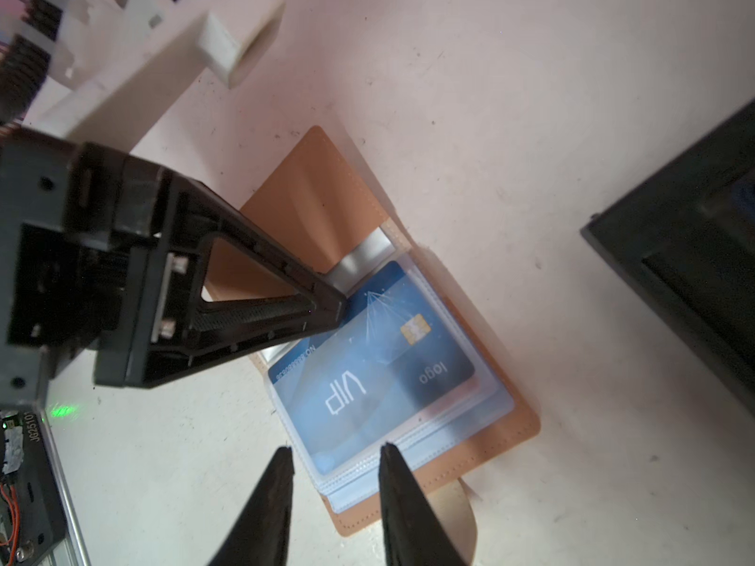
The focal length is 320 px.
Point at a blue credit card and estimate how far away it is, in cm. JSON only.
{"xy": [361, 376], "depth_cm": 14.1}
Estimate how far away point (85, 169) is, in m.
0.080
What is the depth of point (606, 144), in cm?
11.6
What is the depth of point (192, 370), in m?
0.110
